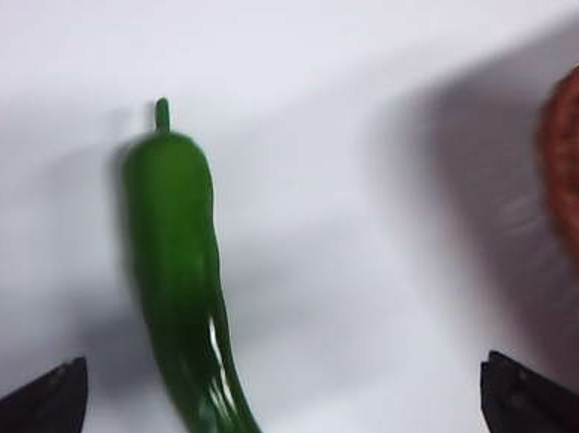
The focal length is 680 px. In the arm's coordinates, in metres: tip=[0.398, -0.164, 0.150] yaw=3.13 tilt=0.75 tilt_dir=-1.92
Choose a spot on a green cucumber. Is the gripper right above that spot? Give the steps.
Green cucumber: at (201, 331)
Spot straight below the gripper: (185, 428)
Error right in the image ~ 0.000 m
Error up in the image ~ 0.030 m
Image right, in the arm's axes = (cos(yaw), sin(yaw)) = (cos(3.13), sin(3.13)) = (-1.000, 0.012)
Image up, in the arm's axes = (-sin(yaw), cos(yaw)) = (-0.012, -1.000)
Move = error right * image right + error up * image up = 0.000 * (-1.000, 0.012) + 0.030 * (-0.012, -1.000) = (0.000, -0.030) m
Goal = tip + move = (0.398, -0.164) + (0.000, -0.030) = (0.398, -0.194) m
Length of the move = sqrt(0.000**2 + (-0.030)**2) = 0.030 m
Lined up (within 0.02 m)? 0.030 >= 0.02, so no
